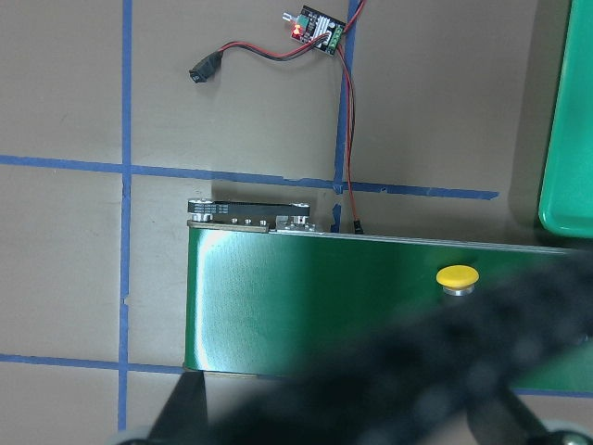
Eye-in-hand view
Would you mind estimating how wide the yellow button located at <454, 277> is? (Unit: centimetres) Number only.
2.3

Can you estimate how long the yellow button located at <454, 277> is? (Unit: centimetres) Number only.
3.9

